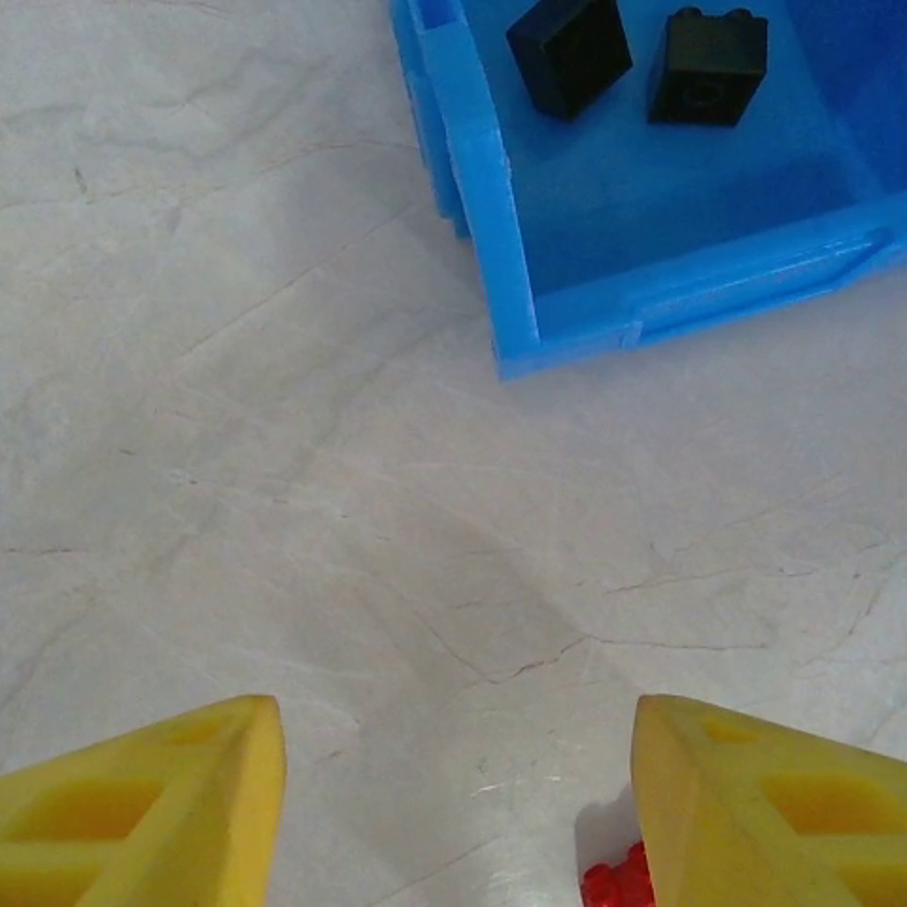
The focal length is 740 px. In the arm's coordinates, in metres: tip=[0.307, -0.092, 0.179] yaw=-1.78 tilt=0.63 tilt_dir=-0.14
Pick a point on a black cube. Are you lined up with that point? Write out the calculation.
Black cube: pixel (567, 42)
Spot straight below the gripper: (479, 640)
Gap right in the picture ≈ 0.032 m
Gap up in the picture ≈ 0.191 m
Picture right, in the arm's axes = (cos(yaw), sin(yaw)) = (cos(-1.78), sin(-1.78)) = (-0.208, -0.978)
Picture up, in the arm's axes = (-sin(yaw), cos(yaw)) = (0.978, -0.208)
Move = gap right × picture right + gap up × picture up = 0.032 × (-0.208, -0.978) + 0.191 × (0.978, -0.208) = (0.180, -0.071) m
New position = tip + move = (0.307, -0.092) + (0.180, -0.071) = (0.487, -0.163) m
Length of the move = √(0.180² + (-0.071)²) = 0.193 m
Lined up (within 0.02 m)? 0.193 ≥ 0.02, so no
